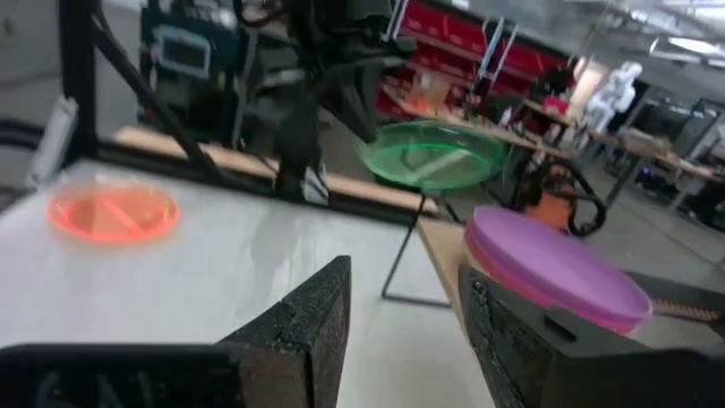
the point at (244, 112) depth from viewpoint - 2.76 m
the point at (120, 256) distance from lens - 0.46 m
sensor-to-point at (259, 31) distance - 2.33 m
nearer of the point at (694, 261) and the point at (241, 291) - the point at (241, 291)
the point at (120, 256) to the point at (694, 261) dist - 4.80 m
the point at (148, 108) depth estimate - 0.59 m
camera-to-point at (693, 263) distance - 3.56 m
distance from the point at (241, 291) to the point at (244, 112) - 2.54 m
